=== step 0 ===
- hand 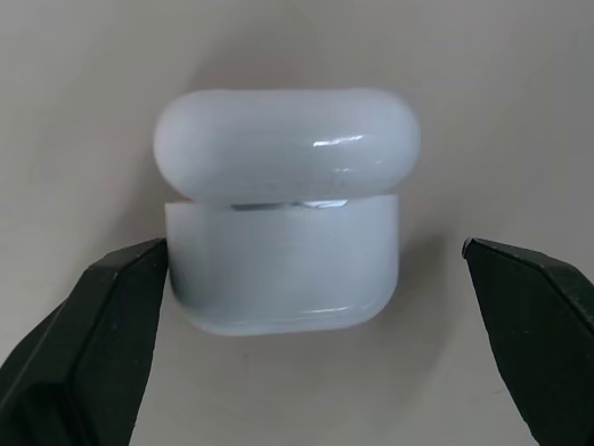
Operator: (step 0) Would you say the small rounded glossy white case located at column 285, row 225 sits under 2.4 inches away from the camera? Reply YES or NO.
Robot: NO
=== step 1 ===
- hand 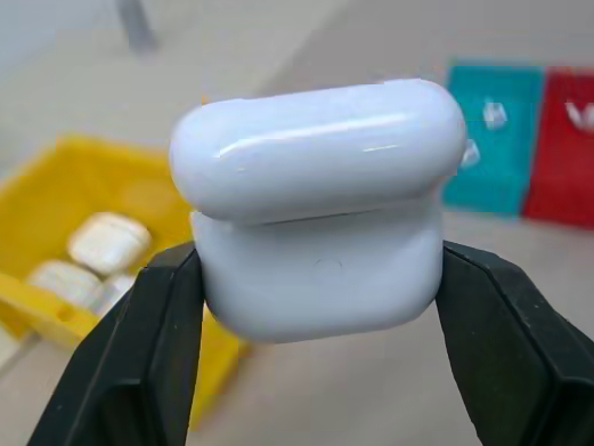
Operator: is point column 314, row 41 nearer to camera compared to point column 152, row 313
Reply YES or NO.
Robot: NO
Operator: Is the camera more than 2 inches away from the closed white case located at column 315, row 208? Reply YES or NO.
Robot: YES
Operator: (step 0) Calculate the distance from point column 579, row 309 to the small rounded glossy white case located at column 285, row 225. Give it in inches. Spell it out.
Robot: Two inches
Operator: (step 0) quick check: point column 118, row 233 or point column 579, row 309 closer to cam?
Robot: Point column 579, row 309
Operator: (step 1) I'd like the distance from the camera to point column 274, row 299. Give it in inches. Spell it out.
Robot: Four inches
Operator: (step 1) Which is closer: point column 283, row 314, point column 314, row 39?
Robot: Point column 283, row 314
